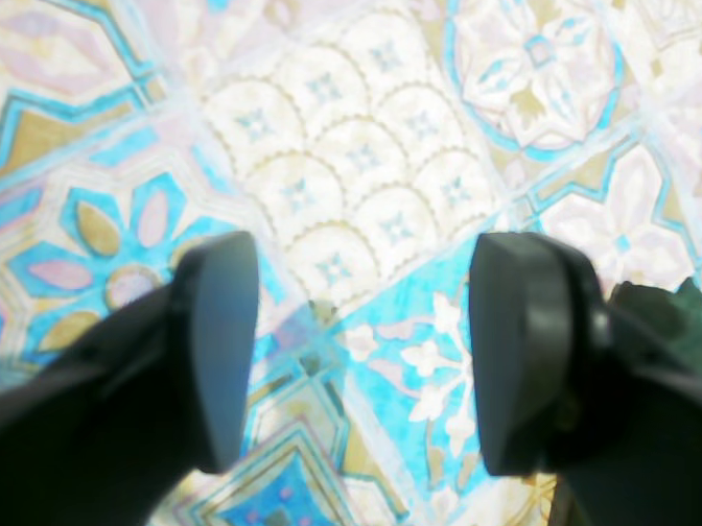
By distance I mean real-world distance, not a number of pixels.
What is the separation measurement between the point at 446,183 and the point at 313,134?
5.4cm

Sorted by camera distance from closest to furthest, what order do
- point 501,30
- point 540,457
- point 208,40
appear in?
point 540,457 < point 208,40 < point 501,30

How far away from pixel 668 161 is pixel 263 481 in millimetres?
221

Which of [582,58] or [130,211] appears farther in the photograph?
[582,58]

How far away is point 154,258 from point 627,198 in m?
0.20

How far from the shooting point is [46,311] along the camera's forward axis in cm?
17.5

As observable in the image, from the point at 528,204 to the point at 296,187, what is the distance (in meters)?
0.10

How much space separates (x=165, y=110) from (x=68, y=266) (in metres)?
0.06

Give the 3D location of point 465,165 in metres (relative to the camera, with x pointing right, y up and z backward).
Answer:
(0.045, 0.038, -0.222)

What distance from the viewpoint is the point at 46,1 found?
0.604 feet

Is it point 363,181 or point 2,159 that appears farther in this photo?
point 363,181

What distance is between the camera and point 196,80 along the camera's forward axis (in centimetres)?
19.6

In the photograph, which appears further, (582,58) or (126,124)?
(582,58)

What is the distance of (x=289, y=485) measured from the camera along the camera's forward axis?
19.3 cm

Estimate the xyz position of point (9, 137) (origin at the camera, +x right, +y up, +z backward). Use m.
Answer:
(-0.101, 0.037, -0.178)

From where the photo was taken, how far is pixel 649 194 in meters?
0.25

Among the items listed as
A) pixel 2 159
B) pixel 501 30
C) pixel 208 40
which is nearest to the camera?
pixel 2 159

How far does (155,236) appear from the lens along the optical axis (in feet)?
0.61

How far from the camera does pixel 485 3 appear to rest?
0.23 metres

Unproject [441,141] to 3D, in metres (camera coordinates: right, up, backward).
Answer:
(0.035, 0.046, -0.220)

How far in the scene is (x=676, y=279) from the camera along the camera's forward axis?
0.25 m

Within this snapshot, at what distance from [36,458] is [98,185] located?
0.437 feet

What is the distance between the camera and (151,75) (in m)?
0.19
